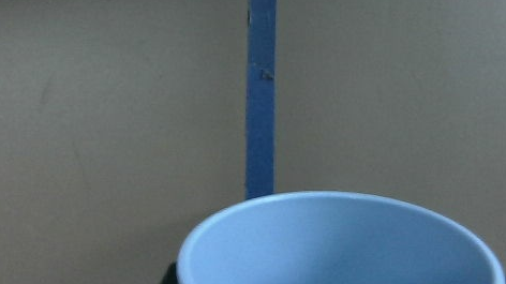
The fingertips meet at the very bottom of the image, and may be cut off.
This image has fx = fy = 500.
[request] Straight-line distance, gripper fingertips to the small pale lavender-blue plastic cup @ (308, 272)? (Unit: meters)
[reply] Around 0.017 m to the small pale lavender-blue plastic cup @ (308, 272).
